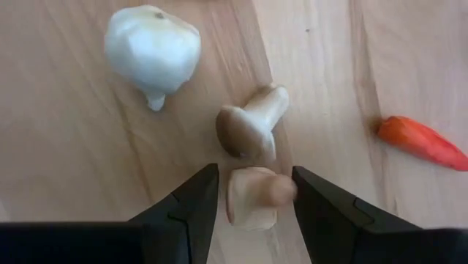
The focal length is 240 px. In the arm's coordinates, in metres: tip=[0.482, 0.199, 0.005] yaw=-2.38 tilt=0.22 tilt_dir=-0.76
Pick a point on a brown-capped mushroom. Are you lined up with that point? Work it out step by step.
Brown-capped mushroom: pixel (248, 125)
Spot straight below the gripper: (258, 173)
Error right in the image ≈ -0.006 m
Error up in the image ≈ 0.023 m
Image right, in the arm's axes = (cos(yaw), sin(yaw)) = (cos(-2.38), sin(-2.38)) = (-0.724, -0.690)
Image up, in the arm's axes = (-sin(yaw), cos(yaw)) = (0.690, -0.724)
Move = error right * image right + error up * image up = -0.006 * (-0.724, -0.690) + 0.023 * (0.690, -0.724) = (0.020, -0.013) m
New position = tip + move = (0.482, 0.199) + (0.020, -0.013) = (0.502, 0.186) m
Length of the move = sqrt(0.020^2 + (-0.013)^2) = 0.024 m
Lined up (within 0.02 m)? 0.024 >= 0.02, so no
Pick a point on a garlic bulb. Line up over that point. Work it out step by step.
Garlic bulb: pixel (152, 45)
Spot straight below the gripper: (258, 173)
Error right in the image ≈ -0.038 m
Error up in the image ≈ 0.051 m
Image right, in the arm's axes = (cos(yaw), sin(yaw)) = (cos(-2.38), sin(-2.38)) = (-0.724, -0.690)
Image up, in the arm's axes = (-sin(yaw), cos(yaw)) = (0.690, -0.724)
Move = error right * image right + error up * image up = -0.038 * (-0.724, -0.690) + 0.051 * (0.690, -0.724) = (0.063, -0.011) m
New position = tip + move = (0.482, 0.199) + (0.063, -0.011) = (0.545, 0.188) m
Length of the move = sqrt(0.063^2 + (-0.011)^2) = 0.064 m
Already lined up (within 0.02 m)? 0.064 >= 0.02, so no
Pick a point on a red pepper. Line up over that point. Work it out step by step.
Red pepper: pixel (423, 141)
Spot straight below the gripper: (258, 173)
Error right in the image ≈ 0.073 m
Error up in the image ≈ 0.016 m
Image right, in the arm's axes = (cos(yaw), sin(yaw)) = (cos(-2.38), sin(-2.38)) = (-0.724, -0.690)
Image up, in the arm's axes = (-sin(yaw), cos(yaw)) = (0.690, -0.724)
Move = error right * image right + error up * image up = 0.073 * (-0.724, -0.690) + 0.016 * (0.690, -0.724) = (-0.042, -0.062) m
New position = tip + move = (0.482, 0.199) + (-0.042, -0.062) = (0.440, 0.137) m
Length of the move = sqrt((-0.042)^2 + (-0.062)^2) = 0.075 m
Already lined up (within 0.02 m)? 0.075 >= 0.02, so no
